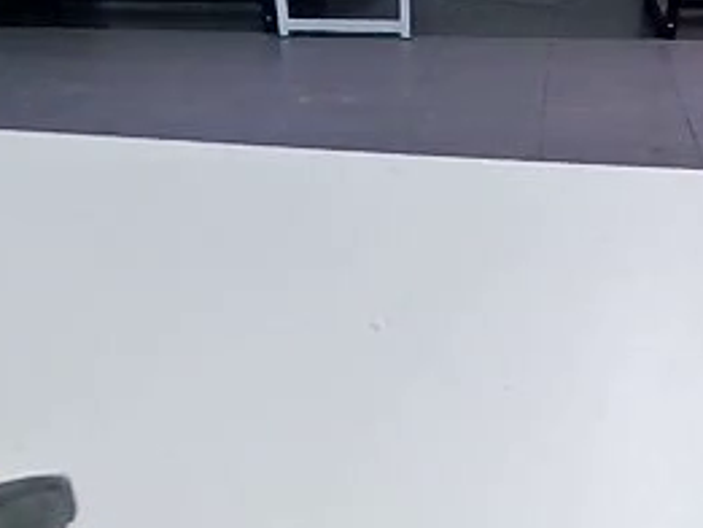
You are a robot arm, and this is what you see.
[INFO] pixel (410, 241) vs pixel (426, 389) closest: Pixel (426, 389).
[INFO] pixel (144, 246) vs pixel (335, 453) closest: Pixel (335, 453).
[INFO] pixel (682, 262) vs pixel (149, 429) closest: Pixel (149, 429).
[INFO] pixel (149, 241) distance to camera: 33.0 centimeters.
